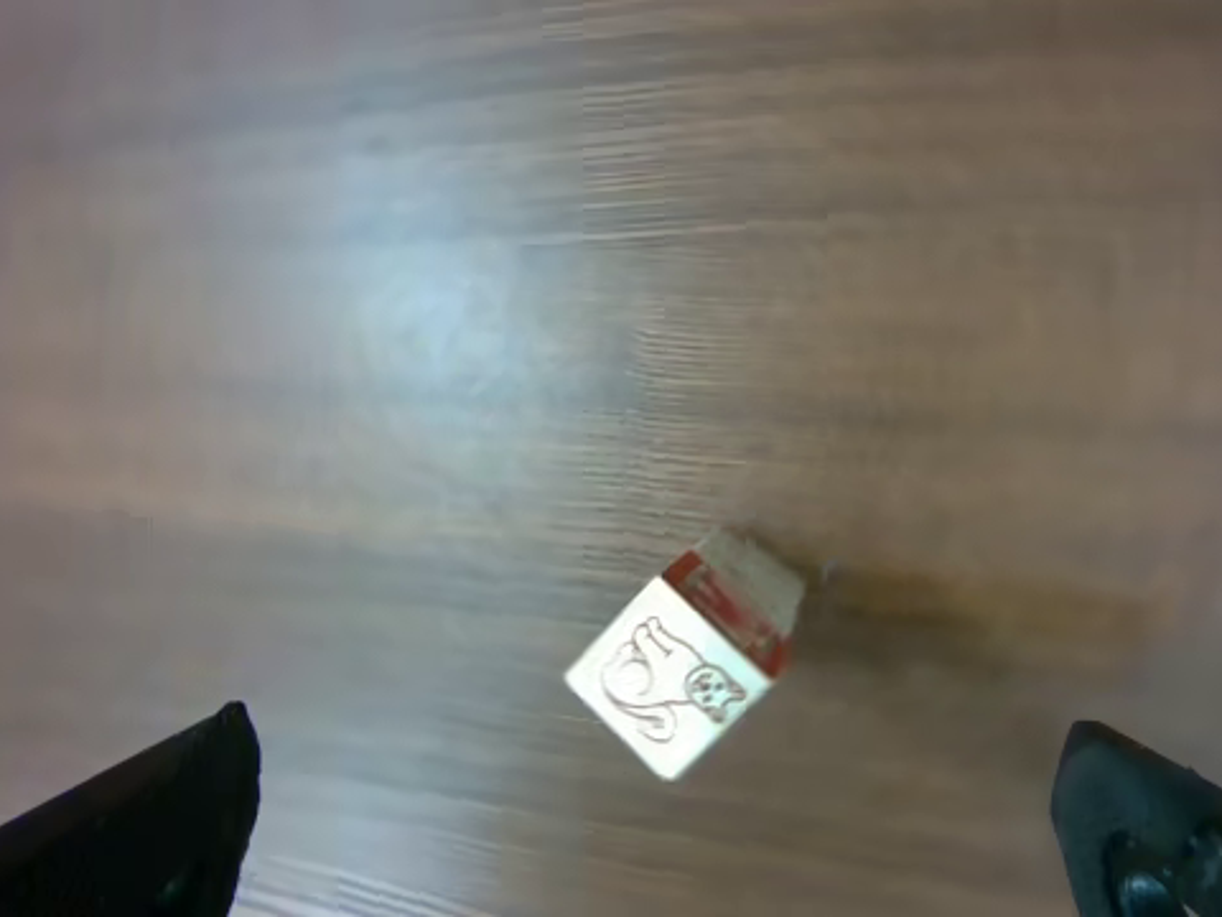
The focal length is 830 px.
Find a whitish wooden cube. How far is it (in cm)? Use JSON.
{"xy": [683, 661], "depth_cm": 16.0}
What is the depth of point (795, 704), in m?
0.247
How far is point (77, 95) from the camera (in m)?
0.300
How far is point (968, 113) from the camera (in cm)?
22.5
